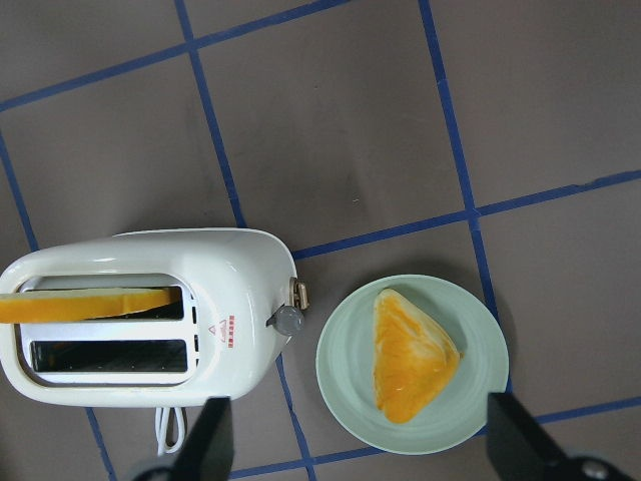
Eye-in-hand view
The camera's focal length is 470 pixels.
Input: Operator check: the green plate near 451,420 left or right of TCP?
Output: I'm going with right.
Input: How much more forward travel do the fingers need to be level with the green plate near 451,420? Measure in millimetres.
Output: About 332 mm, forward only.
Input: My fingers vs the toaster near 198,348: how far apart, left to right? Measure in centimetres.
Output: Just about 10.6 cm to the left.
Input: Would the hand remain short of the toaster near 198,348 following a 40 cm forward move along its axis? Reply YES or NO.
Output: NO
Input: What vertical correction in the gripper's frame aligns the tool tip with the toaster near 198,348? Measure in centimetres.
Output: For the arm to point straight at the toaster near 198,348, its up/down shift in gripper coordinates is 4.5 cm down.
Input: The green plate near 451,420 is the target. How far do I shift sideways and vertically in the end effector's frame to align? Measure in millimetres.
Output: Shift 127 mm to the right and 176 mm down.
